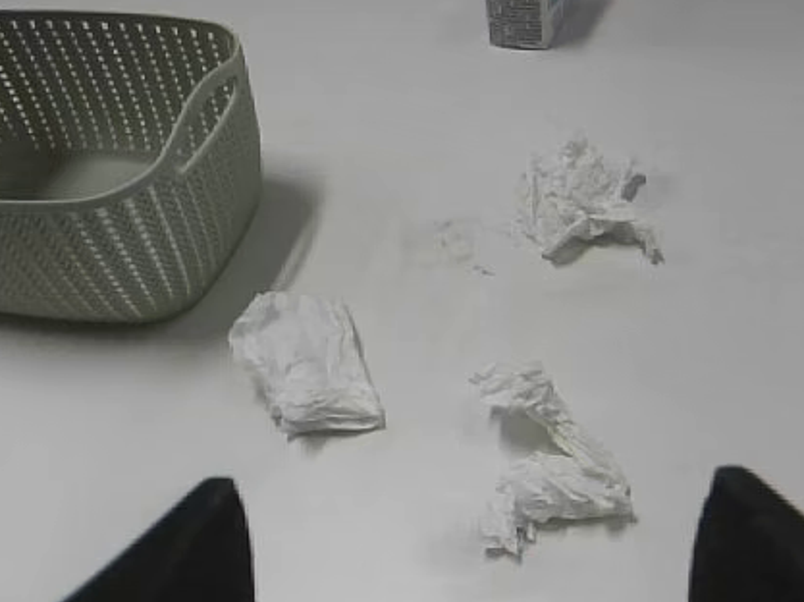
Am I to the right of the paper near (x=297, y=344), meaning I should slide left?
[A] Yes
[B] No
Answer: A
Where does the basket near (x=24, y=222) sit laterally compared with the fingertips?
[A] 18 centimeters right
[B] 18 centimeters left
Answer: B
What is the forward (approach-axis) distance from the jaw tips to the paper near (x=297, y=344)?
[A] 41 centimeters
[B] 29 centimeters
[C] 14 centimeters
[D] 20 centimeters
Answer: B
